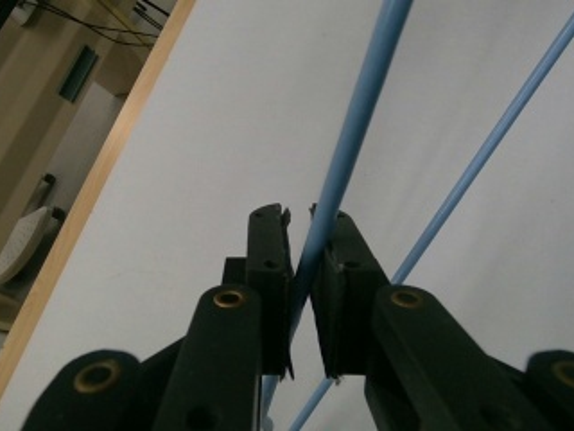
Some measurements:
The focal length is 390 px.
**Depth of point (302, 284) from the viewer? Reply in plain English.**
Point (302, 284) is at a depth of 9.3 centimetres.

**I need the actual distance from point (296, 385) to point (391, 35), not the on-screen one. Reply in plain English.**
The Euclidean distance from point (296, 385) to point (391, 35) measures 18.2 centimetres.

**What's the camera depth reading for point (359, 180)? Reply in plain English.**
The distance from the camera to point (359, 180) is 24.1 centimetres.

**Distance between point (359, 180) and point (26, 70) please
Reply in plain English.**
The 3D distance between point (359, 180) and point (26, 70) comes to 141.9 centimetres.

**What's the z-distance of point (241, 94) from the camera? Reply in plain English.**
The scene depth at point (241, 94) is 34.5 centimetres.

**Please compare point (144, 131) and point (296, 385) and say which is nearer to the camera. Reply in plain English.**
In this photo, of point (144, 131) and point (296, 385), the one closer to the camera is point (296, 385).

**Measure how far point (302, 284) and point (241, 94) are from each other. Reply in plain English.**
Point (302, 284) and point (241, 94) are 28.4 centimetres apart.

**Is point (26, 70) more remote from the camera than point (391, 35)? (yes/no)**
yes

